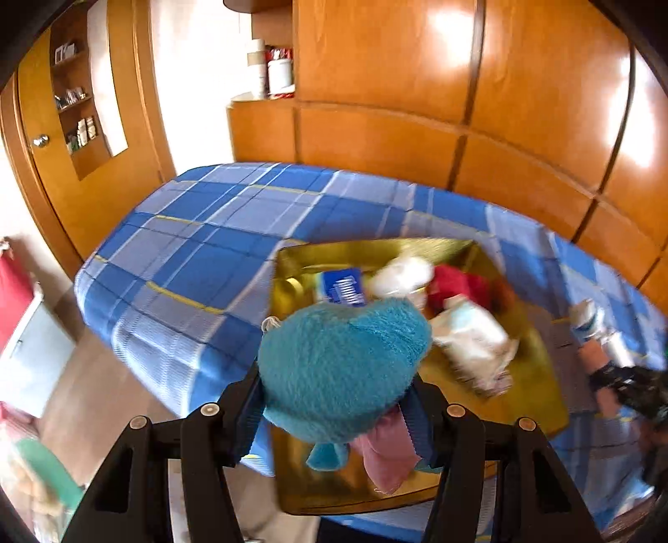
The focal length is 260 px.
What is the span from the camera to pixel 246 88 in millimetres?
761

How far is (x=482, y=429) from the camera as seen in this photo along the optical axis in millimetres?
61

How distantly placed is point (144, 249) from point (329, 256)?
353mm

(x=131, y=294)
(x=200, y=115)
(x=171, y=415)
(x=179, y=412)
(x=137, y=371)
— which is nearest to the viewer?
(x=179, y=412)

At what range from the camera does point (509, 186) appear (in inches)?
17.39

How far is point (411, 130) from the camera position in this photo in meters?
0.45

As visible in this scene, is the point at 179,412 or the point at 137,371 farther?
the point at 137,371

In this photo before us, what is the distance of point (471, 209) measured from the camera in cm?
45.4

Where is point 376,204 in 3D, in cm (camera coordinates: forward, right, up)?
(45.3, 8.1, 16.3)

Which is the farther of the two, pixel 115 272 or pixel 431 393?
pixel 115 272

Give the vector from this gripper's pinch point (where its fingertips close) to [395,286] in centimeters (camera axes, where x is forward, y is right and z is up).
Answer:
(14.0, 6.8, 4.1)

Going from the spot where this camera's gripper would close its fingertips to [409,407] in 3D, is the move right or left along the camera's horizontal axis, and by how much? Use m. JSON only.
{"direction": "right", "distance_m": 0.030}

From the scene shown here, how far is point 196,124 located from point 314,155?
1.12m

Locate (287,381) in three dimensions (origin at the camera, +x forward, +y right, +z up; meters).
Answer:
(0.092, -0.017, -0.034)

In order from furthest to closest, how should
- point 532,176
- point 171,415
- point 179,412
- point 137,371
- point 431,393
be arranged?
point 171,415, point 532,176, point 137,371, point 179,412, point 431,393

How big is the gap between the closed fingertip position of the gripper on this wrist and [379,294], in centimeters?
15.8

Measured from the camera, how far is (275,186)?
0.51m

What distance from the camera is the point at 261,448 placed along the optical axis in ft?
0.67

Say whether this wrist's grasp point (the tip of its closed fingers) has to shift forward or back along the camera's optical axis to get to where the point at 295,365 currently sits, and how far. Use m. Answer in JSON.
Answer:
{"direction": "back", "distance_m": 0.038}

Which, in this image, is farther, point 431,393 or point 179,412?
point 179,412

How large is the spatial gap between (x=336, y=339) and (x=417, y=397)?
0.04 meters

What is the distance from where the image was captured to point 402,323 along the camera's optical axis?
3.81 inches

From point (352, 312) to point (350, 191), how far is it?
0.44m

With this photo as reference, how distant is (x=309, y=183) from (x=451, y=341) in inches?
16.96

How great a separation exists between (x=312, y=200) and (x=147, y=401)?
87.9cm

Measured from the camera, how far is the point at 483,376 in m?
0.20

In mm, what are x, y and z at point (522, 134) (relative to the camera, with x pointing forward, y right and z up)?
(343, 393, 326)
